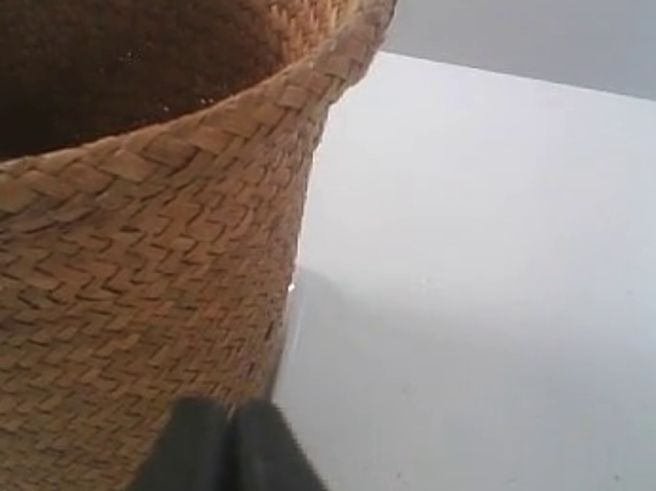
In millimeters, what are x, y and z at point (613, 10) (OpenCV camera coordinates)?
(281, -234, 964)

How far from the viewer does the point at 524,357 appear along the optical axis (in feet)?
1.657

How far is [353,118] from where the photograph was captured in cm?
64.8

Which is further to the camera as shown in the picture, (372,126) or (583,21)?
(583,21)

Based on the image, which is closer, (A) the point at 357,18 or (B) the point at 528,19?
(A) the point at 357,18

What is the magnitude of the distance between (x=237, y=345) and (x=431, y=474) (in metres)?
0.156

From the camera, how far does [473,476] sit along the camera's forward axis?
0.447 meters

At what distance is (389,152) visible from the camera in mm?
624

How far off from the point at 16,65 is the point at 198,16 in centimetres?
10.4

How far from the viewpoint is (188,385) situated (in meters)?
0.318

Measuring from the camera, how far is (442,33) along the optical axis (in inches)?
39.49

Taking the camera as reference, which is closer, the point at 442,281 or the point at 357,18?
the point at 357,18

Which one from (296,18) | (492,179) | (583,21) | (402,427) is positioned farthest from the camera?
(583,21)

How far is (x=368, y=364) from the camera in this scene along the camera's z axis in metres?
0.489

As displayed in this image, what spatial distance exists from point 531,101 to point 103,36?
34.7 centimetres

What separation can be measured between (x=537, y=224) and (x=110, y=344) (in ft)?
1.191

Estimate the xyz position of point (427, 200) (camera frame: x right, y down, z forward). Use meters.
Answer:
(0.061, -0.029, 0.592)

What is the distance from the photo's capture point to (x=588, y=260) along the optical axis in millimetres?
568

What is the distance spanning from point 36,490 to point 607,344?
316 millimetres

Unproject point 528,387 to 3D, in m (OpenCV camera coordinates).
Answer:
(0.100, 0.072, 0.490)

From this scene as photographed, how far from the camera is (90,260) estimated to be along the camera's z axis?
0.810ft

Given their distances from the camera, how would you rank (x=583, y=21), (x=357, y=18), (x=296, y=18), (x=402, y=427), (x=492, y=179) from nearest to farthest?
1. (x=357, y=18)
2. (x=296, y=18)
3. (x=402, y=427)
4. (x=492, y=179)
5. (x=583, y=21)

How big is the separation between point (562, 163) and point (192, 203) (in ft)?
1.415
